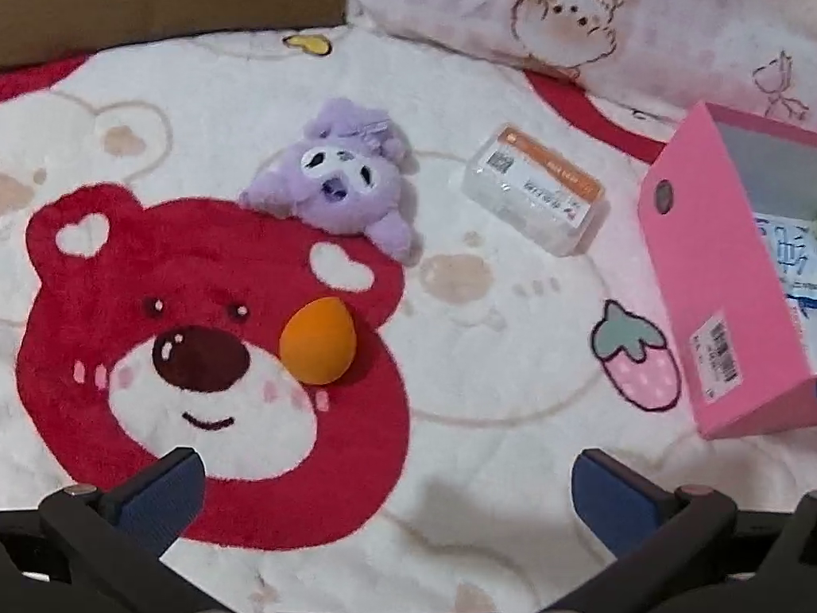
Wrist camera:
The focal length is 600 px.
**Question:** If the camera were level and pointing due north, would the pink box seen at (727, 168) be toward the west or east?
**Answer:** East

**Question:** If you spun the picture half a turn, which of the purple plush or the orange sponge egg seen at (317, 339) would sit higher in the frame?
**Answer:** The orange sponge egg

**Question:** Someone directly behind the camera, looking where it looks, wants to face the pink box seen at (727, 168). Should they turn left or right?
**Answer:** Right

